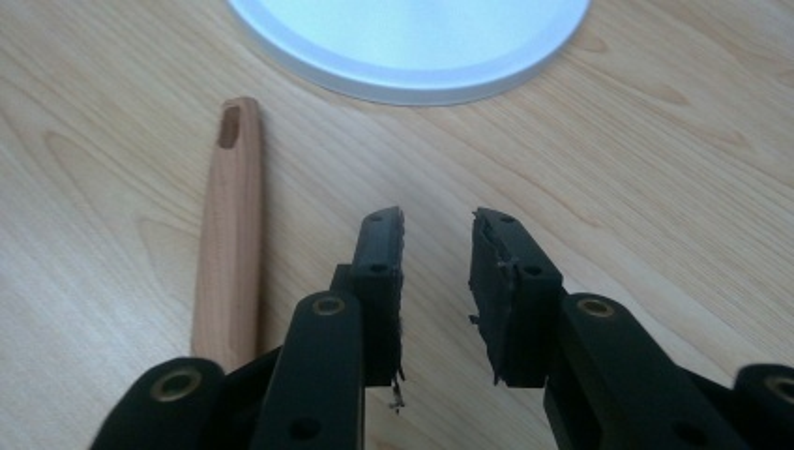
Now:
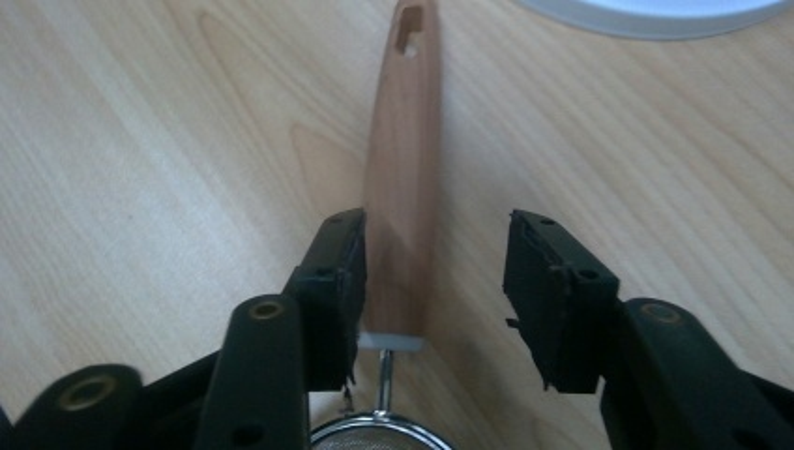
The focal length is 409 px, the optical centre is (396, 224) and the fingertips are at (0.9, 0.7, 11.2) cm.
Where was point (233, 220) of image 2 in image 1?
[84, 311]
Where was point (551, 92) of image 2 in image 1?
[365, 158]
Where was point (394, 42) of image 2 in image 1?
[218, 138]
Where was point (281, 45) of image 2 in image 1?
[126, 152]
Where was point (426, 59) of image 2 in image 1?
[243, 147]
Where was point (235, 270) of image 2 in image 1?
[83, 363]
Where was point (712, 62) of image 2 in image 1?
[492, 117]
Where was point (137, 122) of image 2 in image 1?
out of view
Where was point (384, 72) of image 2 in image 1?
[215, 163]
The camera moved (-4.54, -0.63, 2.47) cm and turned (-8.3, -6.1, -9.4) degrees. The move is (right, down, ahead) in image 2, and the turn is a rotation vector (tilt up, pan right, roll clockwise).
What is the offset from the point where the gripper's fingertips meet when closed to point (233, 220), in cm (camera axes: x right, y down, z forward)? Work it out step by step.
In image 1: (84, 311)
Lens distortion: small
Without the rotation = (84, 311) rotated by (8.3, 6.1, 9.4) degrees = (146, 203)
Disparity in x = 146 - 233 = -87 px
Pixels from centre = 146 - 396 = -250 px
Depth = (focal length · move right - pixels from centre · move ahead) / disparity = (409 · (-4.54) - (-250) · 2.47) / (-87) = (-1856.86 - (-617.5)) / (-87) = -1239.36 / (-87) = 14.2 cm
Right of the camera = (x - centre x) · depth / focal length = (233 - 396) · 14.2 / 409 = -5.7 cm
Down from the camera = (y - centre y) · depth / focal length = (220 - 224) · 14.2 / 409 = -0.1 cm
From the fingertips = (right, down, depth) - fingertips = (-5.7, -0.1, 14.2) - (0.9, 0.7, 11.2) = (-6.6, -0.8, 3.0) cm
Is that point where the fingertips would close? no
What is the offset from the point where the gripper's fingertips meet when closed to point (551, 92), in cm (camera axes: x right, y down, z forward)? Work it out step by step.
In image 1: (365, 158)
Lens distortion: small
Without the rotation = (365, 158) rotated by (8.3, 6.1, 9.4) degrees = (425, 95)
Disparity in x = 425 - 551 = -126 px
Pixels from centre = 425 - 396 = 29 px
Depth = (focal length · move right - pixels from centre · move ahead) / disparity = (409 · (-4.54) - 29 · 2.47) / (-126) = (-1856.86 - 71.63) / (-126) = -1928.49 / (-126) = 15.3 cm
Right of the camera = (x - centre x) · depth / focal length = (551 - 396) · 15.3 / 409 = 5.8 cm
Down from the camera = (y - centre y) · depth / focal length = (92 - 224) · 15.3 / 409 = -4.9 cm
From the fingertips = (right, down, depth) - fingertips = (5.8, -4.9, 15.3) - (0.9, 0.7, 11.2) = (4.9, -5.6, 4.1) cm
Is that point where the fingertips would close? no
